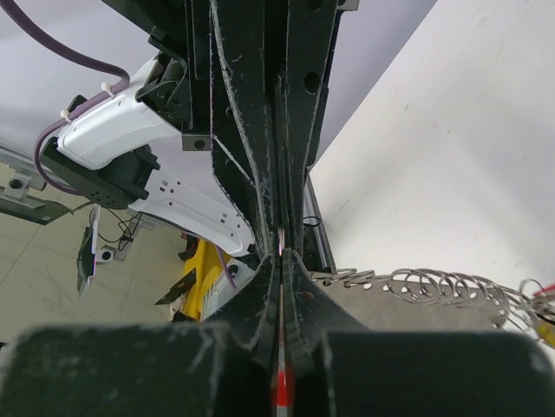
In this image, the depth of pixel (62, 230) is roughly 307.2 centimeters.
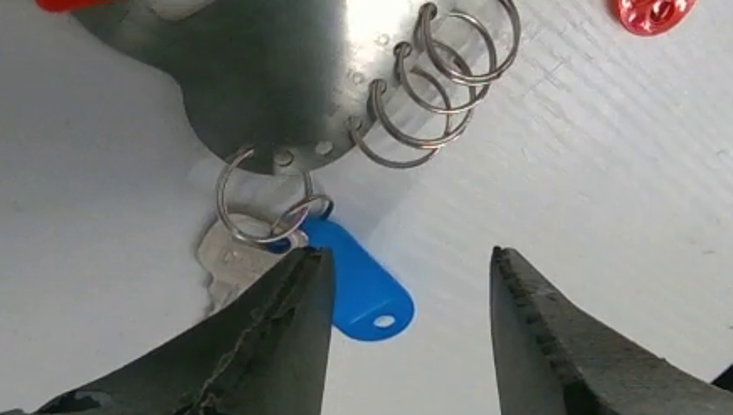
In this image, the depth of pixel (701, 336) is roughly 26.6 centimeters.
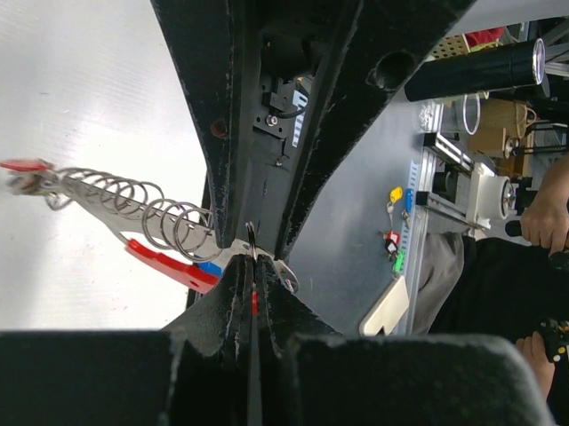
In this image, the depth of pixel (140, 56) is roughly 35.1 centimeters.
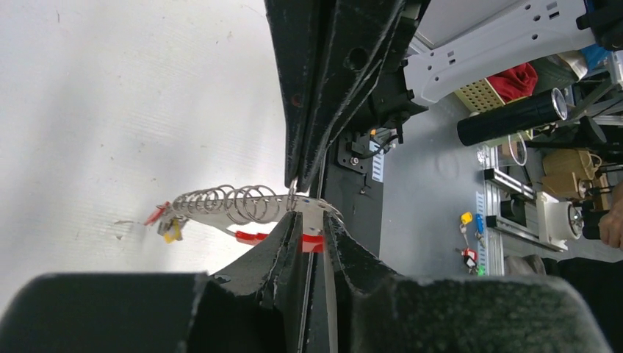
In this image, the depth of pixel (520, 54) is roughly 35.4 centimeters.
